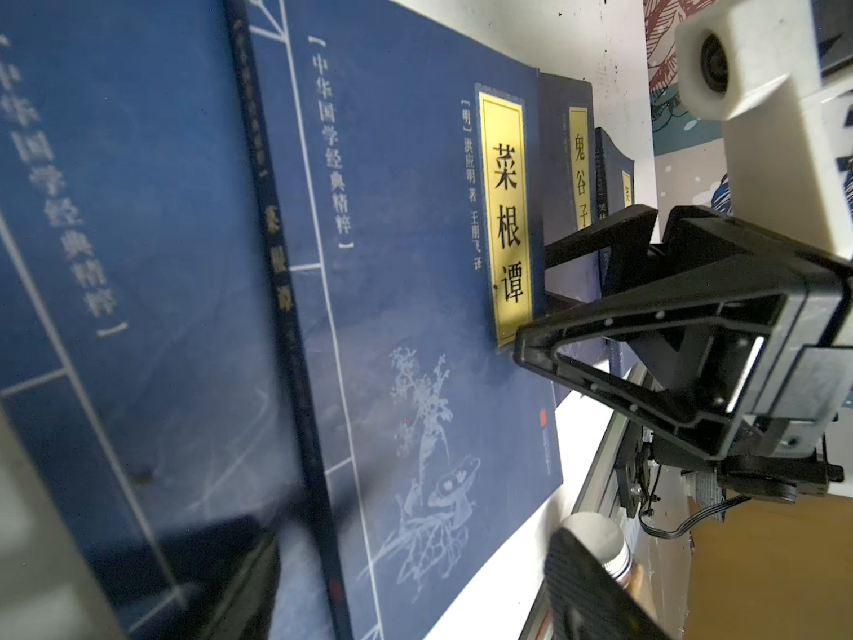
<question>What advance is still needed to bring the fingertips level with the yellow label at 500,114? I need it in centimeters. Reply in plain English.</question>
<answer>Projected onto the approach axis, the distance from the fingertips to the yellow label at 500,114 comes to 11.4 cm.</answer>
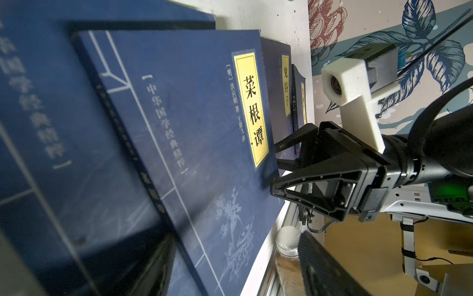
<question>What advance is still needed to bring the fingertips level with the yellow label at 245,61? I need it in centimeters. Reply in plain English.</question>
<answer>Projected onto the approach axis, the distance from the fingertips to the yellow label at 245,61 comes to 9.1 cm.</answer>
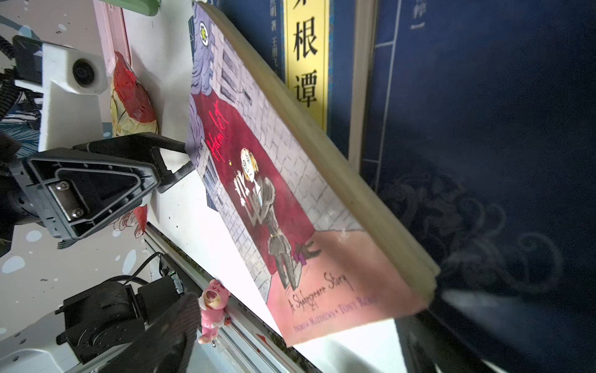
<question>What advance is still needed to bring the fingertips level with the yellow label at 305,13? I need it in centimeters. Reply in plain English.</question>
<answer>Projected onto the approach axis, the distance from the fingertips to the yellow label at 305,13 comes to 6.6 cm.</answer>
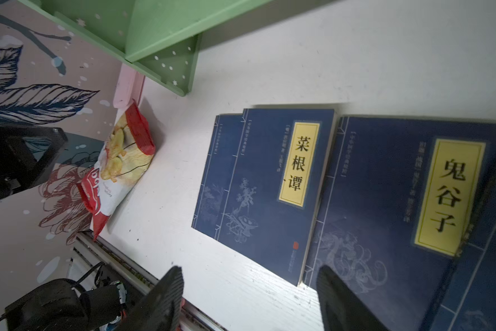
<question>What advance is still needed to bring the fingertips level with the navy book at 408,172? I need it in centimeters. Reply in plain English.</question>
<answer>Projected onto the approach axis, the distance from the fingertips to the navy book at 408,172 comes to 9.5 cm.</answer>
